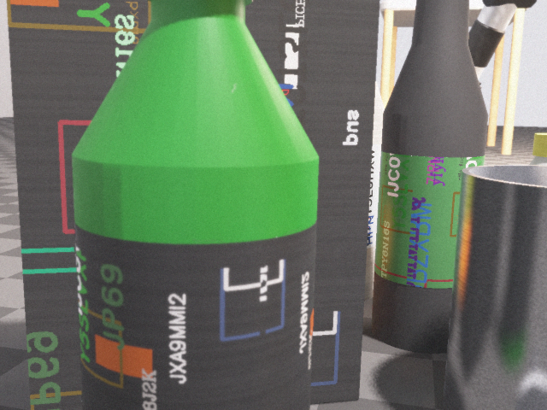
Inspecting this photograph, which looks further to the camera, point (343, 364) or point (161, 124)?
point (343, 364)

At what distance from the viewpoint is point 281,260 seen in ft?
0.475

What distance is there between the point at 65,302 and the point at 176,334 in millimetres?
120

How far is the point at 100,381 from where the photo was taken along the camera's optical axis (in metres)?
0.149

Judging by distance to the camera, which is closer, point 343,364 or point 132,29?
point 132,29

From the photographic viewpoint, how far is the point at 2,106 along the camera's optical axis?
387.8 centimetres

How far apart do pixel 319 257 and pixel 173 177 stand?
13.9 cm

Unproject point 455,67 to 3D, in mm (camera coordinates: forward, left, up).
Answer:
(312, -100, 75)

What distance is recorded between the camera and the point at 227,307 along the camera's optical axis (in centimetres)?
13.9

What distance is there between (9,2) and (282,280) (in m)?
0.156

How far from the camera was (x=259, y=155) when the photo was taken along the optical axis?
0.137 metres

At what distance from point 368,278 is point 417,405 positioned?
0.489 feet

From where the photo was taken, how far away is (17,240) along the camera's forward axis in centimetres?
57.1

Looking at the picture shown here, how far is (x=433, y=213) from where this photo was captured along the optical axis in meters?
0.317

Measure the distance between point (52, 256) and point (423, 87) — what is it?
0.210 m

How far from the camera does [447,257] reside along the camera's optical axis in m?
0.321

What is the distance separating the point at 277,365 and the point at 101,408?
0.158 ft

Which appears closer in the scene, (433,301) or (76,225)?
(76,225)

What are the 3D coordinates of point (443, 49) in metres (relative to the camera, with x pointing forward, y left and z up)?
(0.313, -0.094, 0.086)

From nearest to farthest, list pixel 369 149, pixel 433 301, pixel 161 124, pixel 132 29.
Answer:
pixel 161 124 → pixel 132 29 → pixel 369 149 → pixel 433 301

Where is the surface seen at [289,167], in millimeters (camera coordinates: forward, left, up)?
(142, -4, 9)

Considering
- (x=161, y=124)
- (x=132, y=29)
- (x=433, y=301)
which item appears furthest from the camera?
(x=433, y=301)

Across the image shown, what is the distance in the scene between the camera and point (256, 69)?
149 millimetres
